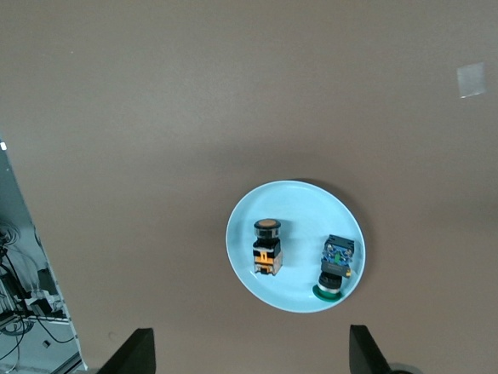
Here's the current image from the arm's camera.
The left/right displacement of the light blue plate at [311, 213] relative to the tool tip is 5.6 cm to the right.
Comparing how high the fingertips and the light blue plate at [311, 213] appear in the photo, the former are lower.
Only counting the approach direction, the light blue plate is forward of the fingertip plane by 26.0 cm.
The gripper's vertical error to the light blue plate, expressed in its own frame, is 3.3 cm up.
